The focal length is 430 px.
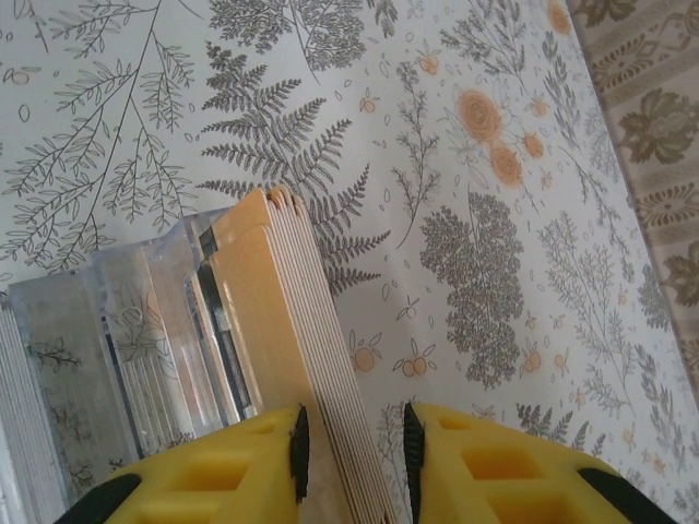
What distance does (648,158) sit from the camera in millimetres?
398

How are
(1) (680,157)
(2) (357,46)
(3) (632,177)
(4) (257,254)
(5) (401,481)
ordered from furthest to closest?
(3) (632,177)
(1) (680,157)
(2) (357,46)
(5) (401,481)
(4) (257,254)

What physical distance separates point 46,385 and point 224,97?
0.161 metres

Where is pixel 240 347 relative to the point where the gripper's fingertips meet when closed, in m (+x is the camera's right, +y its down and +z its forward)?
(-0.033, -0.011, 0.028)

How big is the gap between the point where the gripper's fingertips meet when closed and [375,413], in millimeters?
150

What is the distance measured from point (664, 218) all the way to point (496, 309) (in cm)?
23.6

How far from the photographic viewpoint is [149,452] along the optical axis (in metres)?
0.185

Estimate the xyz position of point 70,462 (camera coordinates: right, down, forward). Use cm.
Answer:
(-11.5, 8.2, 17.2)

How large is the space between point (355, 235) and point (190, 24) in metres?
0.145

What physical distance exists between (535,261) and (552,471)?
10.79 inches

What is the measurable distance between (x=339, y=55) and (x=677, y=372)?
382 mm

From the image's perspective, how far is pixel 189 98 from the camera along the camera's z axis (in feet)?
0.723

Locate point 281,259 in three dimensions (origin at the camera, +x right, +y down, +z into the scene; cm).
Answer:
(-1.7, -0.1, 10.0)

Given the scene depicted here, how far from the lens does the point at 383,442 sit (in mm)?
234

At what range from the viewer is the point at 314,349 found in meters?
0.100

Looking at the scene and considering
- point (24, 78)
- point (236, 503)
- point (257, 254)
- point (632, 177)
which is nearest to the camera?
point (236, 503)

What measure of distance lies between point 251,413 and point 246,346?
0.022 metres

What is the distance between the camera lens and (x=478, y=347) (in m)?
0.275

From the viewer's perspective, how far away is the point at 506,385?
28.0 cm

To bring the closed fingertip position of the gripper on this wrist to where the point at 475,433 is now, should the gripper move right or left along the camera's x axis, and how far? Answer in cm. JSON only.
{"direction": "right", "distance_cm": 2.0}

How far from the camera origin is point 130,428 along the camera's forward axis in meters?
0.183

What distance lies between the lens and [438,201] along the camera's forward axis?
0.282 metres

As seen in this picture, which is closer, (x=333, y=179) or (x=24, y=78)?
(x=24, y=78)

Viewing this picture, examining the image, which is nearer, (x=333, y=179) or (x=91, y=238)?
(x=91, y=238)

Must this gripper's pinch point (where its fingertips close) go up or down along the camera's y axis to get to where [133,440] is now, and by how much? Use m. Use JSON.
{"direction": "down", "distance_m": 0.042}

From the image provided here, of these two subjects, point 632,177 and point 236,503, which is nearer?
point 236,503

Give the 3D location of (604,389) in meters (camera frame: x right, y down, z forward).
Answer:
(0.191, 0.097, 0.321)
